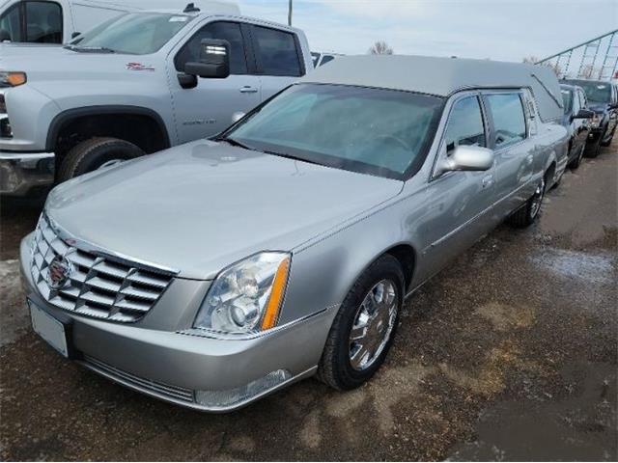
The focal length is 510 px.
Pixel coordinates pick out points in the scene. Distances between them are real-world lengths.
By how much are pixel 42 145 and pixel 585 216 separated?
632cm

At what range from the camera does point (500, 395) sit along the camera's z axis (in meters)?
2.77

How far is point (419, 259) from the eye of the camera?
9.86 feet

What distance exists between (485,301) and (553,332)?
1.79ft

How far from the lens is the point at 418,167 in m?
2.98

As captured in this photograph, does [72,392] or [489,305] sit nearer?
[72,392]

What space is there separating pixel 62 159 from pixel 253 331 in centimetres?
295

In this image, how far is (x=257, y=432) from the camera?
235 centimetres

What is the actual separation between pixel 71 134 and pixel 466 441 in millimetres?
3671

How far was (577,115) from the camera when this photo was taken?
762 cm

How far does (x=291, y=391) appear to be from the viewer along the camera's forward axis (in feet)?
8.71

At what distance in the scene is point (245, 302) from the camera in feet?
6.68

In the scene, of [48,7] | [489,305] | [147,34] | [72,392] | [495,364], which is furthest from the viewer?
[48,7]

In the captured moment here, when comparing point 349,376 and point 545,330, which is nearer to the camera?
point 349,376

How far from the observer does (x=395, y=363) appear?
9.84ft

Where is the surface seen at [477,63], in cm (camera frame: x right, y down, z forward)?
(133, -133, 399)

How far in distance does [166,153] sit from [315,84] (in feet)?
4.23

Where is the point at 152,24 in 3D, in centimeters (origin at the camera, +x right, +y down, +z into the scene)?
(-154, -203, 497)

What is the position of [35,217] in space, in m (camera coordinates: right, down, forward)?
(-2.50, -0.13, 4.62)

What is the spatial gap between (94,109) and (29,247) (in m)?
1.79

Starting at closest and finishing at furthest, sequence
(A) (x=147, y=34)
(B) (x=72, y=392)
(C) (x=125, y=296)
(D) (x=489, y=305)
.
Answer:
(C) (x=125, y=296), (B) (x=72, y=392), (D) (x=489, y=305), (A) (x=147, y=34)

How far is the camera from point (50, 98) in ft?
12.4

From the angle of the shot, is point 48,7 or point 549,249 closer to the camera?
point 549,249
